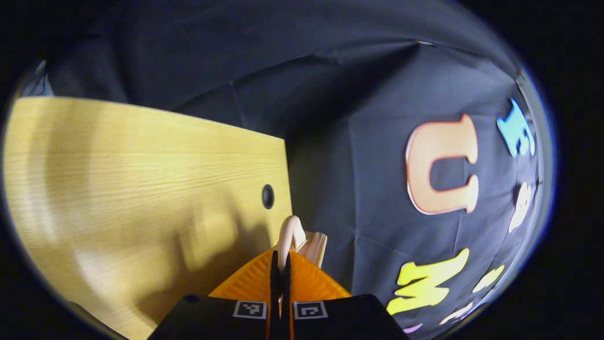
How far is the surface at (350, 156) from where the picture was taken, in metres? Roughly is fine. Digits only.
0.42
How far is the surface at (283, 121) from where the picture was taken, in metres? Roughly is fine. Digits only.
0.46
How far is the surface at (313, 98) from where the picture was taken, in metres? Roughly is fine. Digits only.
0.43
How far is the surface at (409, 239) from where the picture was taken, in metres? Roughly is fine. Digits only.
0.41
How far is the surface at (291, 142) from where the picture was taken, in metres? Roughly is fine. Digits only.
0.46
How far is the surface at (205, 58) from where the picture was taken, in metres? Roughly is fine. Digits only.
0.31
